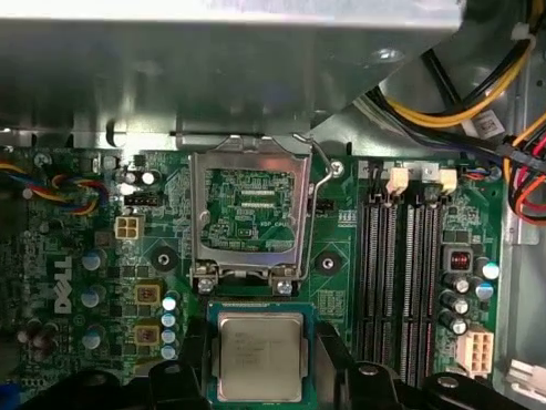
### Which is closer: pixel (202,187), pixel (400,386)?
Pixel (400,386).

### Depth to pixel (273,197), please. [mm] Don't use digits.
Two hundred millimetres.

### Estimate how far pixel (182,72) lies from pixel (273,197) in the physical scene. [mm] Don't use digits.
One hundred nineteen millimetres.

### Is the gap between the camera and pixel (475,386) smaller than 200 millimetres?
Yes.

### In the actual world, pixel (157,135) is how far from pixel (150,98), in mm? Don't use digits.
Ninety-two millimetres.

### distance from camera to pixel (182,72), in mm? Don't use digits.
Eighty-four millimetres.

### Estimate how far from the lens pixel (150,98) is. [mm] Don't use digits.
One hundred thirteen millimetres.

